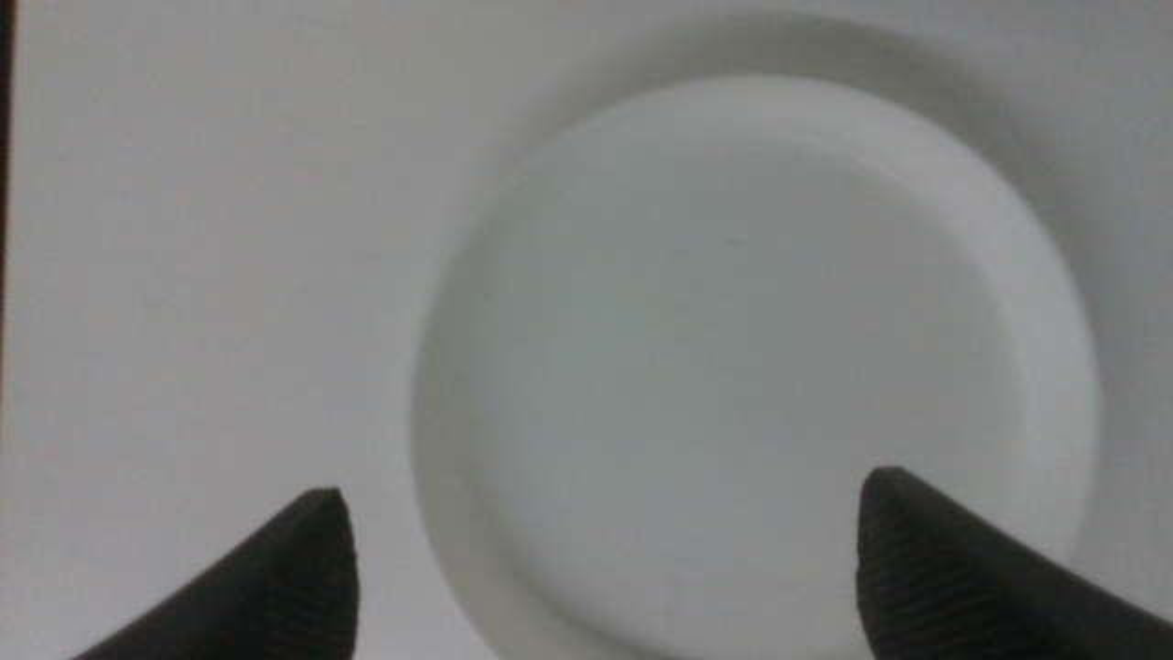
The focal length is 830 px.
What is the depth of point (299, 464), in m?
0.235
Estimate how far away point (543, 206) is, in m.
0.227
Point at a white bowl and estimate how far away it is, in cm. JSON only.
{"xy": [752, 367], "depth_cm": 23.3}
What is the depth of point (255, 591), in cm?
8.8
